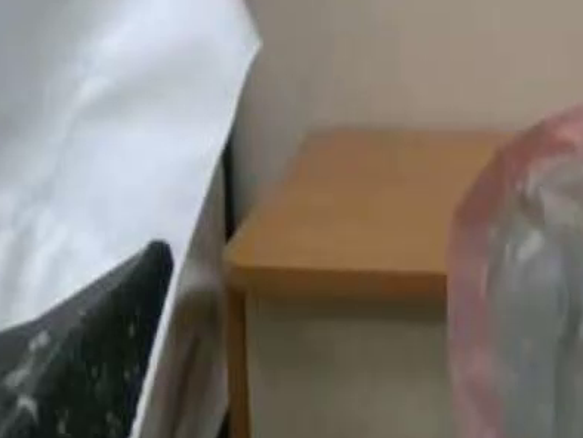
- Assess if the spot at pixel <96, 315> is at a larger distance from the camera than the spot at pixel <64, 246>.
Options: Yes | No
- No
- Which one is farther, camera-wise: the spot at pixel <15, 301> or the spot at pixel <358, 221>?
Options: the spot at pixel <358, 221> | the spot at pixel <15, 301>
- the spot at pixel <358, 221>
- the spot at pixel <327, 233> or the spot at pixel <9, 191> nearer to camera
Options: the spot at pixel <9, 191> | the spot at pixel <327, 233>
- the spot at pixel <9, 191>
- distance from camera to the spot at pixel <18, 255>?
Options: 40.2 cm | 27.0 cm | 18.1 cm | 59.9 cm
- 18.1 cm
